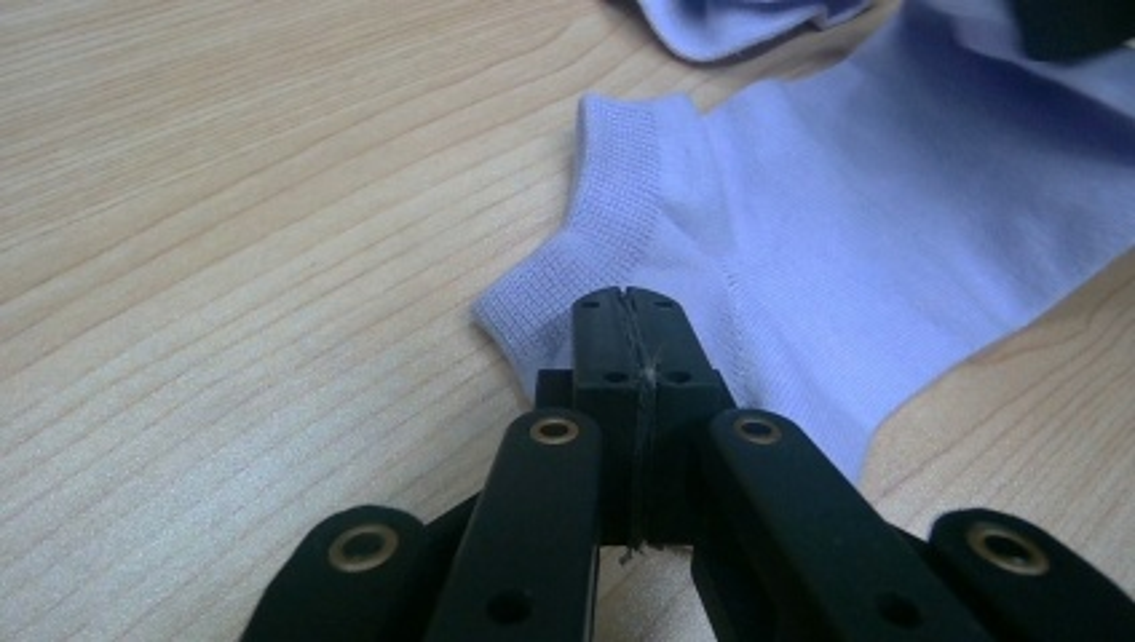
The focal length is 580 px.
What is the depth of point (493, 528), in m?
0.055
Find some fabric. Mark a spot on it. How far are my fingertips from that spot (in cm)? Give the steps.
Where the fingertips would meet: at (617, 360), depth ~ 11.4 cm
Fabric: at (868, 215), depth ~ 12.7 cm
Ahead = object depth - fingertip depth = 12.7 - 11.4 = 1.3 cm
Right of the fingertips ~ 5.7 cm
Down from the fingertips ~ -3.1 cm
Distance = sqrt(ahead**2 + right**2 + down**2) = sqrt(1.3**2 + 5.7**2 + (-3.1)**2) = 6.6 cm
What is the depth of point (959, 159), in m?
0.142
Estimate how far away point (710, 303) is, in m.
0.106
